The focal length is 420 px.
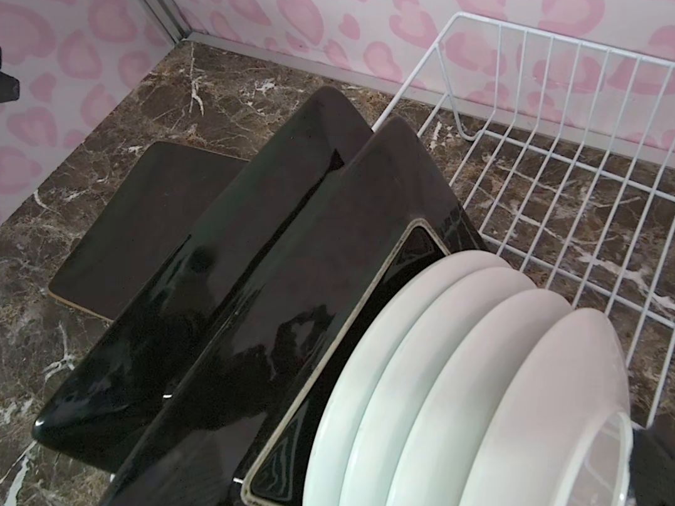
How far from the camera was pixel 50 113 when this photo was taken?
695 millimetres

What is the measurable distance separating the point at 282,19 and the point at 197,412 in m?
0.549

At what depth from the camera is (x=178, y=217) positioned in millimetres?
544

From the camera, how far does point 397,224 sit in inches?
8.27

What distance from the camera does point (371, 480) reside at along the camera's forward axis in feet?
0.623

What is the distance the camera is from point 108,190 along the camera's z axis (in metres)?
0.611

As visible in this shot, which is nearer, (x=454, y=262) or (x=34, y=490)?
(x=454, y=262)

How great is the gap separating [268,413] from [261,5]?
1.849ft

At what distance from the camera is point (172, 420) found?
0.184 meters

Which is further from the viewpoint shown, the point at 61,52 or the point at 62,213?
the point at 61,52

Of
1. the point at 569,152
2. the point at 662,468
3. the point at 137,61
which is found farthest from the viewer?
the point at 137,61

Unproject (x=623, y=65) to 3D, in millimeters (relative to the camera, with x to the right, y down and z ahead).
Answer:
(276, -169, 347)

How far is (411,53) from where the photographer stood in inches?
19.71

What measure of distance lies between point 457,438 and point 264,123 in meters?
0.482

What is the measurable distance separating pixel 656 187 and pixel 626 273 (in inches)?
3.86

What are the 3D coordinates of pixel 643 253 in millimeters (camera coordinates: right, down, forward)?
(283, 2, 343)

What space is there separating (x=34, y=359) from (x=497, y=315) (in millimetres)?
505

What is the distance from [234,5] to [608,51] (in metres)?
0.525

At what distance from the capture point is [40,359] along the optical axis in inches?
20.49

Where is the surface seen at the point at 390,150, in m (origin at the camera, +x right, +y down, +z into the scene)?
(0.028, -0.049, 0.211)

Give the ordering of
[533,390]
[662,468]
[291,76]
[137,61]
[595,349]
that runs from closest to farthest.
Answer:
[662,468], [533,390], [595,349], [291,76], [137,61]

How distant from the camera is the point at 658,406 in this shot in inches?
11.71

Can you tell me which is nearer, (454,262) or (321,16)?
(454,262)
